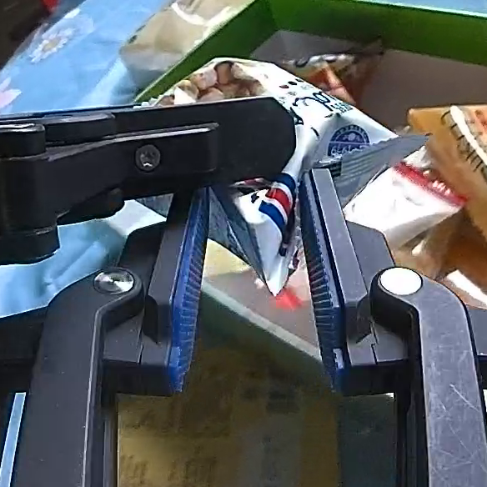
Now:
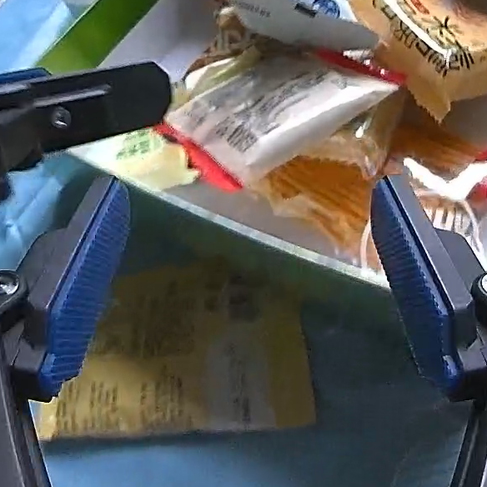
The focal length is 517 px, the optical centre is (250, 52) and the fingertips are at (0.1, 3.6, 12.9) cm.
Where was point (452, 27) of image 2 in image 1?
out of view
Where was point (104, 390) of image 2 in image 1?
[134, 463]
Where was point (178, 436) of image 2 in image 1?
out of view
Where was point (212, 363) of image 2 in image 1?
[246, 449]
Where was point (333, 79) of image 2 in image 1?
[396, 192]
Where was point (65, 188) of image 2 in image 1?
[109, 255]
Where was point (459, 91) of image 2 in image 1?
out of view
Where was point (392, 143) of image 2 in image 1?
[444, 259]
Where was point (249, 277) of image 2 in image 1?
[291, 373]
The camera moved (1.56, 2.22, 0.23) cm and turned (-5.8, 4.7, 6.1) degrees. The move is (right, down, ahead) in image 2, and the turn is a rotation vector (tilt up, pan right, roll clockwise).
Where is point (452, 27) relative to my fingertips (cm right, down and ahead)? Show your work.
In image 1: out of view, so can't triangulate
Depth by eye ≈ 22.3 cm
Right of the camera ≈ 9.2 cm
Down from the camera ≈ -1.1 cm
From the fingertips = (right, down, depth) − fingertips = (9.2, -1.1, 22.3) − (0.1, 3.6, 12.9) = (9.1, -4.7, 9.4) cm
Would the fingertips close on that exact spot? no
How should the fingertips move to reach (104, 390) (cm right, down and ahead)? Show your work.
In image 1: (134, 463)
Lens distortion: too large to triangulate
Depth by eye ≈ 18.0 cm
Right of the camera ≈ -6.3 cm
Down from the camera ≈ 14.5 cm
From the fingertips = (right, down, depth) − fingertips = (-6.3, 14.5, 18.0) − (0.1, 3.6, 12.9) = (-6.4, 10.9, 5.1) cm
Would the fingertips close on that exact spot? no
